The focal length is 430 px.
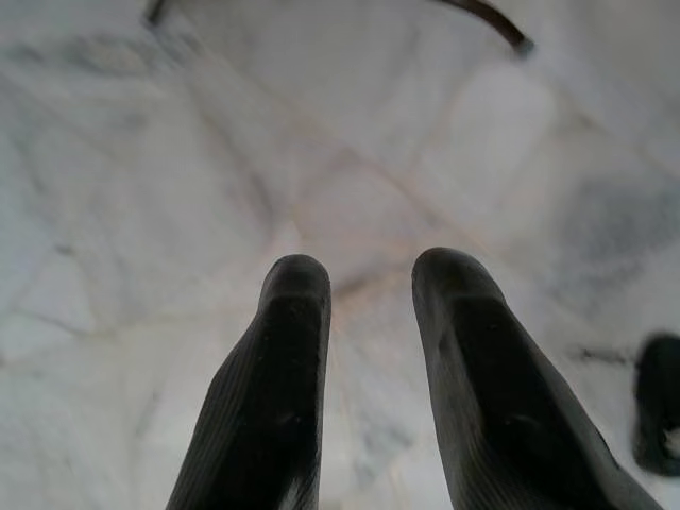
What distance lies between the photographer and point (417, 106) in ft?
2.189

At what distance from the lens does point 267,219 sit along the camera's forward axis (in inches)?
27.10

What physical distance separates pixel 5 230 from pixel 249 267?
0.526 metres

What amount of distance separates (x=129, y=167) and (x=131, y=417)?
0.447 meters

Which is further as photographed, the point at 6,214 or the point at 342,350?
the point at 6,214

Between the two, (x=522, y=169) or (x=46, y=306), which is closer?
(x=522, y=169)

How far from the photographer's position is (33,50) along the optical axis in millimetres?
844

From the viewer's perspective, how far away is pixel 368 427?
2.051 feet

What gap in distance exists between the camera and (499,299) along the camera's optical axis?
0.078m

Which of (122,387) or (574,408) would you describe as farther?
(122,387)

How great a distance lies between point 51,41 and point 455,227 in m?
0.851

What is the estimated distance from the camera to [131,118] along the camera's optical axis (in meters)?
0.820

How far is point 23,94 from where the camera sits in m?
0.843

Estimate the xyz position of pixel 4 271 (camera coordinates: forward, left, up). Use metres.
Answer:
(0.818, 0.644, -0.032)

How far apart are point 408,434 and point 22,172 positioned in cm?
85.6

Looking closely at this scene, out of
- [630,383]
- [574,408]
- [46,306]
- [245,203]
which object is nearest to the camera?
[574,408]

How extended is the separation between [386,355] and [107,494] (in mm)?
521

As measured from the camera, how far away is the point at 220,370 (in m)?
0.074

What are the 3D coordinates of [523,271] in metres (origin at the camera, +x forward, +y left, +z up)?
(0.615, -0.256, -0.024)

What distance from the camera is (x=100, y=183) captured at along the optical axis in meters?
0.817

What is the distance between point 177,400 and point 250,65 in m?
0.598

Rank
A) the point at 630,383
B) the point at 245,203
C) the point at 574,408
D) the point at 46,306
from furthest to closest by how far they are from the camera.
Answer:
1. the point at 46,306
2. the point at 245,203
3. the point at 630,383
4. the point at 574,408

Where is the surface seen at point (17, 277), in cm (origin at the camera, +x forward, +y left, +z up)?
(81.2, 61.6, -4.4)
